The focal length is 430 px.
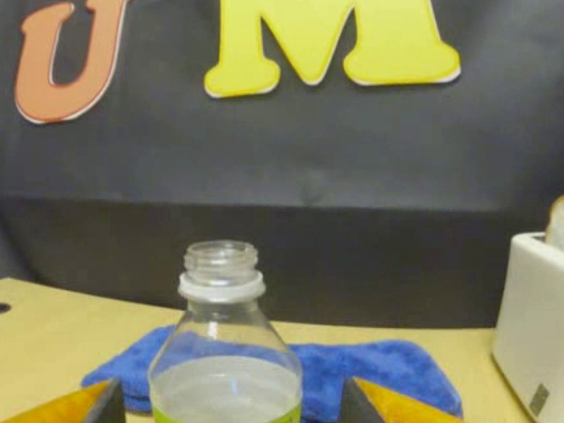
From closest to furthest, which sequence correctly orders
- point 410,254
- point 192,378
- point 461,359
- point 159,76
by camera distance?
point 192,378, point 461,359, point 410,254, point 159,76

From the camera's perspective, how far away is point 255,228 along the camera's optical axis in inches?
22.71

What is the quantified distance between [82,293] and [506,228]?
72.2 cm

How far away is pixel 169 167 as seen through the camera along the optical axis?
62.0 cm

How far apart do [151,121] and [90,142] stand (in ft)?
0.476

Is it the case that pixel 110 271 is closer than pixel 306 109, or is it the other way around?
pixel 306 109

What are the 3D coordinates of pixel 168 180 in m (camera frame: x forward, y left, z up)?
(0.619, 0.172, 0.054)

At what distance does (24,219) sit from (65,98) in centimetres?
29.7

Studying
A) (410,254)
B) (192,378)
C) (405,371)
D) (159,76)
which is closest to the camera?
(192,378)

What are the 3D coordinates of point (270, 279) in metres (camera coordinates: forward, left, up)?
(0.590, 0.016, -0.110)

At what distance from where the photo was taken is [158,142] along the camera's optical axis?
62.9 cm

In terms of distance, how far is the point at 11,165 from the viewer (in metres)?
0.778

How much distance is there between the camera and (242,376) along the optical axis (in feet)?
0.477

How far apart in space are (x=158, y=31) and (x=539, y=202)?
656 millimetres

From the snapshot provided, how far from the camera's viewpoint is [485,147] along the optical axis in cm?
47.7

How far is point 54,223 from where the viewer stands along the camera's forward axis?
71.1 centimetres

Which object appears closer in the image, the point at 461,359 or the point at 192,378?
the point at 192,378

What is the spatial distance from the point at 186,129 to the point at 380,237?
1.096 ft

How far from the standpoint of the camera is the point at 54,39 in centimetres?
74.6

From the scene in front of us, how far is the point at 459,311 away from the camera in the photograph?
1.747 ft

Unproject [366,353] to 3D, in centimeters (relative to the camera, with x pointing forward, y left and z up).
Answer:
(42.2, -9.4, -17.2)

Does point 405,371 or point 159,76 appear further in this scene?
point 159,76

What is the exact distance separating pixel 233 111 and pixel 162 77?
0.519ft
